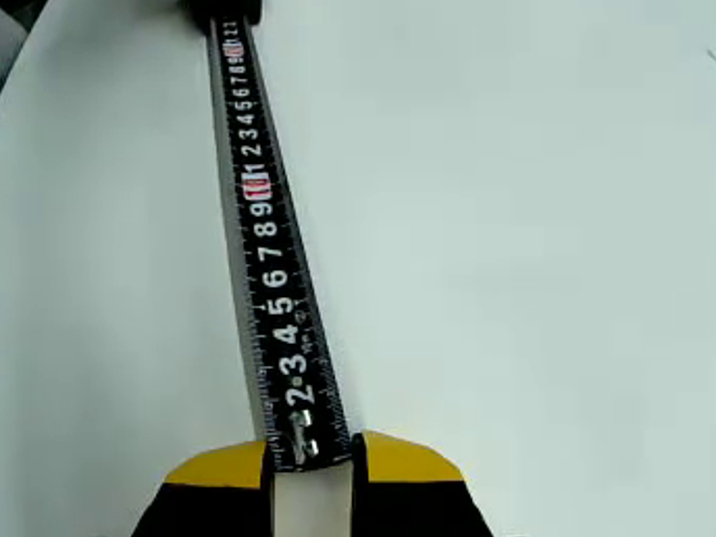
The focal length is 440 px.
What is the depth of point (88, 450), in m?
0.122
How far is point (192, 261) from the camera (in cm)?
16.1
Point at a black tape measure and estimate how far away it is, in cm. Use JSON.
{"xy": [307, 436], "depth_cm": 11.5}
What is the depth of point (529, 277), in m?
0.150
